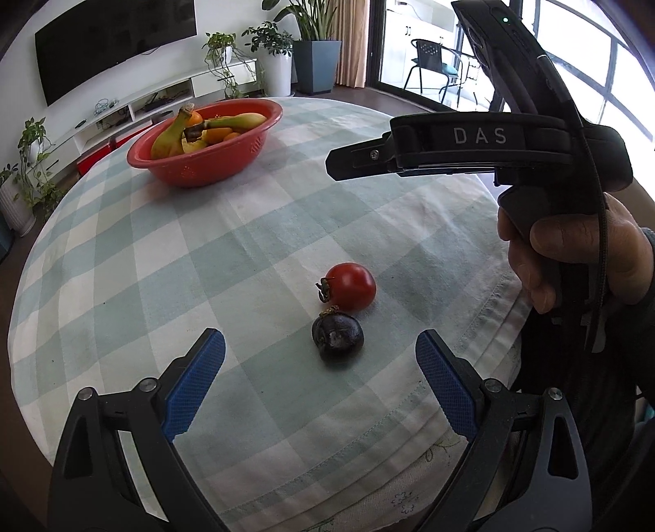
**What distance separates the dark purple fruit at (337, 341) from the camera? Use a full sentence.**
The depth of the dark purple fruit at (337, 341) is 4.9 inches.

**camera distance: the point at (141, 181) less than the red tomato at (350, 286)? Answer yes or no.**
No.

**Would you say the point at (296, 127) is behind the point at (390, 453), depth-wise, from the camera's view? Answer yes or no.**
Yes.

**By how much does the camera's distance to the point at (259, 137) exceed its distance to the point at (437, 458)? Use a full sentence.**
With the point at (437, 458) set to zero depth, the point at (259, 137) sits at 5.7 inches.

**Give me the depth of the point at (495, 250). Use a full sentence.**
From the lens, the point at (495, 250) is about 7.4 inches away.

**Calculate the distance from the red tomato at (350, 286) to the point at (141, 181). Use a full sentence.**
Taking depth into account, the red tomato at (350, 286) and the point at (141, 181) are 12.2 inches apart.

